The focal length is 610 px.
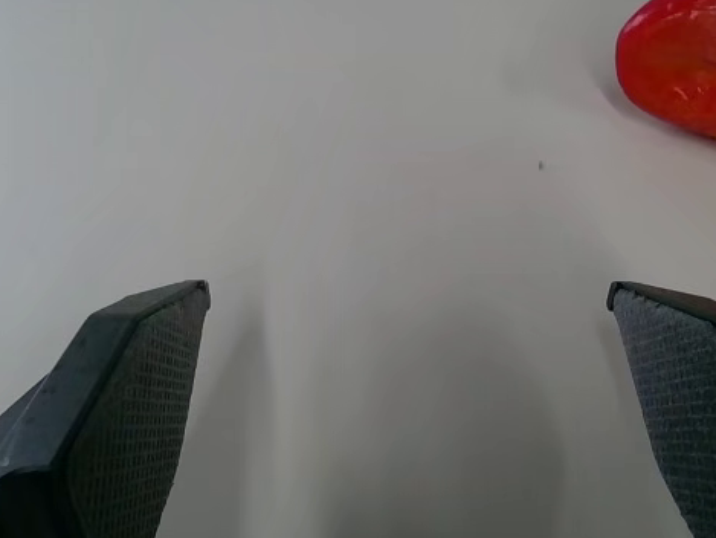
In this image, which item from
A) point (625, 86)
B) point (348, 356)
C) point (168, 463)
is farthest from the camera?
point (625, 86)

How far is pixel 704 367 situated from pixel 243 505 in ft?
0.239

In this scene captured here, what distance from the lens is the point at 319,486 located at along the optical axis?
0.337 ft

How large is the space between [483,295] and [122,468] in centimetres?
8.0

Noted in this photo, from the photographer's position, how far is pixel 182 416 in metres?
0.093

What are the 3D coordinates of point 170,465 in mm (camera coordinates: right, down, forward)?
(-27, 28, 86)

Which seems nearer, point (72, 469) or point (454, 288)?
point (72, 469)

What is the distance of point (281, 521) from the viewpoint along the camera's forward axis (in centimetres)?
9.9

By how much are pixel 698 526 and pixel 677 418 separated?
0.014 meters

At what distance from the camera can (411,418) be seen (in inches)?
4.34

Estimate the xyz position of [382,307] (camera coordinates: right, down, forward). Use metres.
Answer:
(0.005, 0.008, 0.127)

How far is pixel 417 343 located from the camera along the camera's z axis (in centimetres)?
12.0

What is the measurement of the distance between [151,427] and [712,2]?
6.31 inches

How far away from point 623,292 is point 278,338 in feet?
0.215

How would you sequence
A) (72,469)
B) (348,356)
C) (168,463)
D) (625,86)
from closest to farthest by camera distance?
1. (72,469)
2. (168,463)
3. (348,356)
4. (625,86)

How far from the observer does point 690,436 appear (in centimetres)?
7.7

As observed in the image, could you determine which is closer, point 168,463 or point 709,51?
point 168,463

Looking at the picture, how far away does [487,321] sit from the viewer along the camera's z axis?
0.121 meters

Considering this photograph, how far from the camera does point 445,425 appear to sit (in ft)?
0.357

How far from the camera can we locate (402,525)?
0.321 feet

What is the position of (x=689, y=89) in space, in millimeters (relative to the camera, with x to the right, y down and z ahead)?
(89, -48, 159)

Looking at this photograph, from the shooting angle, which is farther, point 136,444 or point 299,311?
point 299,311
